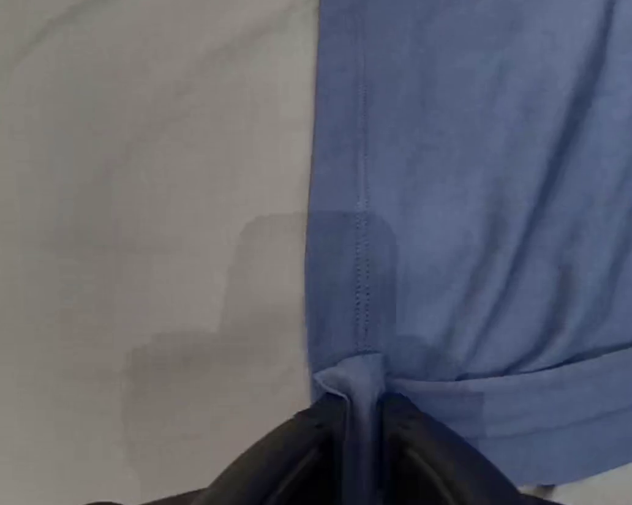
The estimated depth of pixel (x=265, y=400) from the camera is 122 millimeters.
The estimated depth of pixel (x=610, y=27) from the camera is 110 millimeters.
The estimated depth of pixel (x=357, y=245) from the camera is 118 millimeters.
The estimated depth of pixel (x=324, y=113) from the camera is 127 millimeters.
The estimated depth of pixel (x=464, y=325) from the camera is 112 millimeters.
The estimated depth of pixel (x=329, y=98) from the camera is 127 millimeters.
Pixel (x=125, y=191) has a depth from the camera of 139 millimeters.
